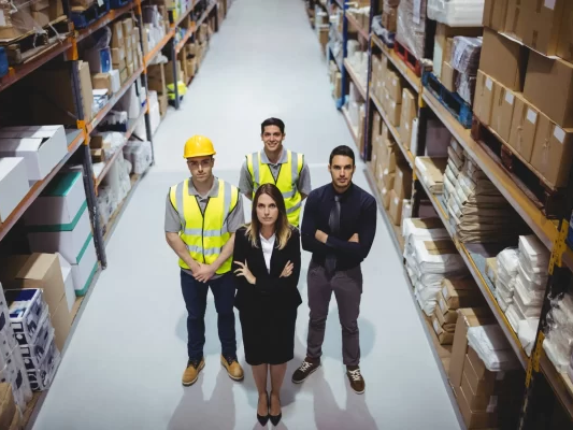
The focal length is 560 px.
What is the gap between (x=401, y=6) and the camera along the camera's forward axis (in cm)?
505

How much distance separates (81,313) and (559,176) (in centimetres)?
355

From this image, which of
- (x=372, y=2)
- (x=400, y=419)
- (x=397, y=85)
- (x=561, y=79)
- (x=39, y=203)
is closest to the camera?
(x=561, y=79)

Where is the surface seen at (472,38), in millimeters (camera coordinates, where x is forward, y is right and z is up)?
(3618, 1198, 1139)

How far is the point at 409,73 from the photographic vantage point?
485cm

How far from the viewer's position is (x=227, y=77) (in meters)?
11.5

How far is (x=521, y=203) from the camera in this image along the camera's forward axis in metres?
2.61

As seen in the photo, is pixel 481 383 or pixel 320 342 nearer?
pixel 481 383

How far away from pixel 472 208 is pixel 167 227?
6.12 feet

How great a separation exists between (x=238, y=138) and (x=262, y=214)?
535 centimetres

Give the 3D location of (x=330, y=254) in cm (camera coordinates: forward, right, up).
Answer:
(328, 26, -23)

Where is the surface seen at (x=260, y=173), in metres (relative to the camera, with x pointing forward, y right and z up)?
(3.90, -0.18, 0.29)

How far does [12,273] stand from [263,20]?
1566 cm

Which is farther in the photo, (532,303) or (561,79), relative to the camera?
(532,303)

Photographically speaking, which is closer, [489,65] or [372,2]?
[489,65]

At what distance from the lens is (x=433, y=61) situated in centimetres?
418

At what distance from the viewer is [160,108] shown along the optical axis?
889 centimetres

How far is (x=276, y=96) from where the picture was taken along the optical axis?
1011 centimetres

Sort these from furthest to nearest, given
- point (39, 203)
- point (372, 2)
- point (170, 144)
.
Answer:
1. point (170, 144)
2. point (372, 2)
3. point (39, 203)

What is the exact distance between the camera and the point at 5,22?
333cm

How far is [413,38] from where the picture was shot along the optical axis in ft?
15.3

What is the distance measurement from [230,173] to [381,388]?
3.92 meters

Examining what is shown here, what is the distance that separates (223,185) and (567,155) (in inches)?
71.7
